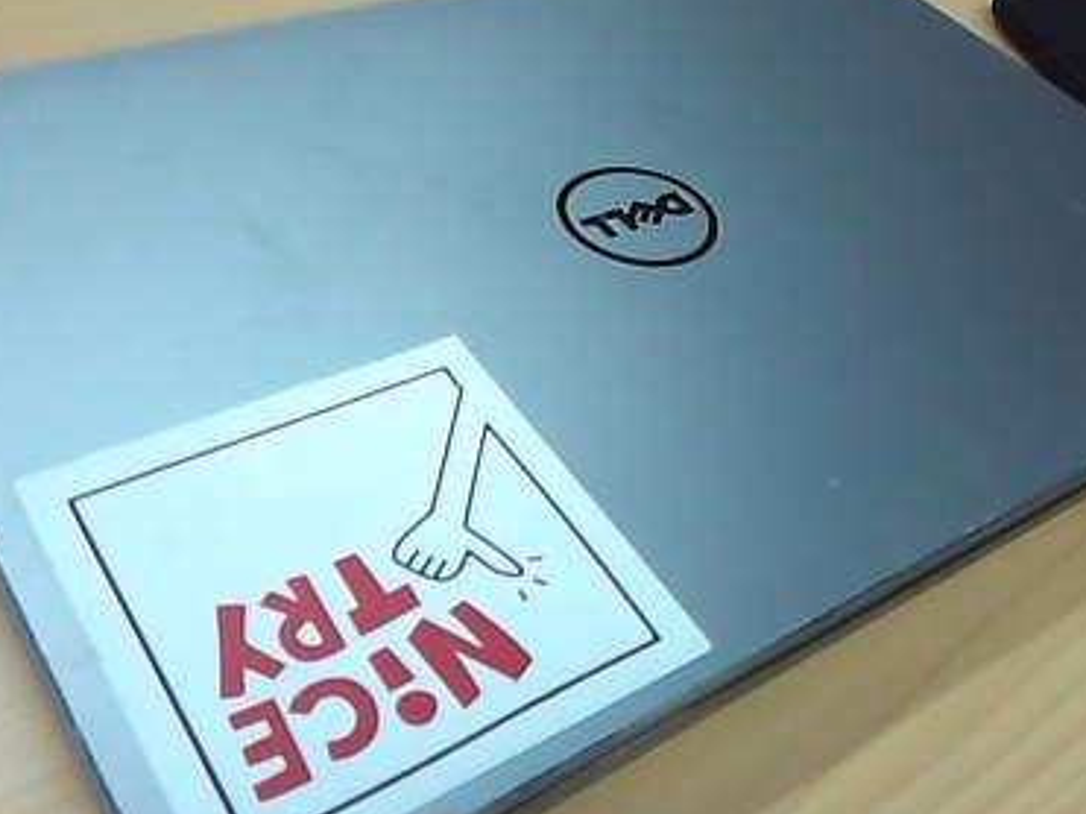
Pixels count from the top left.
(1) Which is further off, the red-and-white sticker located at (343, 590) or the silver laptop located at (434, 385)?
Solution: silver laptop
